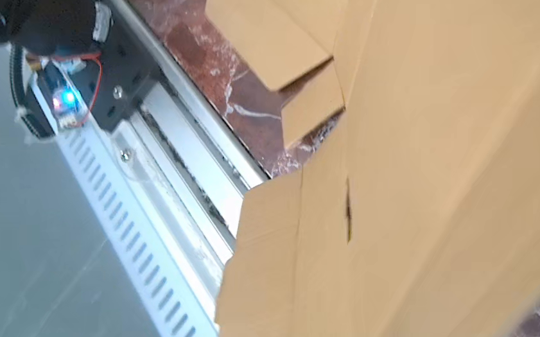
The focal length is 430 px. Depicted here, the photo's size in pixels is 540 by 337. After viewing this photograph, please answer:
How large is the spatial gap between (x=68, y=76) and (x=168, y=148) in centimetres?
13.6

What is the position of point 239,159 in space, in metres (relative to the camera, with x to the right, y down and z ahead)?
(-0.018, -0.007, 0.339)

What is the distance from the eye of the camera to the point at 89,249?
410mm

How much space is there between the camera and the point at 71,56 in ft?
1.408

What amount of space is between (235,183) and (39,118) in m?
0.242

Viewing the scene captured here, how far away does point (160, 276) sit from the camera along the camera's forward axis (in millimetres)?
360

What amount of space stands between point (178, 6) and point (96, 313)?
0.808 ft

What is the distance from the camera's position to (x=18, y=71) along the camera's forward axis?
49.6 cm

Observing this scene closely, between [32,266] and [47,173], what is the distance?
0.253 ft

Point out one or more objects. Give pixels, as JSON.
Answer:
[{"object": "blurred cardboard", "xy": [473, 92]}]

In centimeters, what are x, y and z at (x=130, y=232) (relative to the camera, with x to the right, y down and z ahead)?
(-10.4, 4.7, 38.5)

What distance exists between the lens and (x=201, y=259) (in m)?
0.340

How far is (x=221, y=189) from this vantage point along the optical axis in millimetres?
344

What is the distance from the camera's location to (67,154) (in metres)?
0.449

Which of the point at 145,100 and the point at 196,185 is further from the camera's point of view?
the point at 145,100

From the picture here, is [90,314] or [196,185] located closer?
[196,185]

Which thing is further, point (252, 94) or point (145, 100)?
point (145, 100)

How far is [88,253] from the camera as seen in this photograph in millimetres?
409
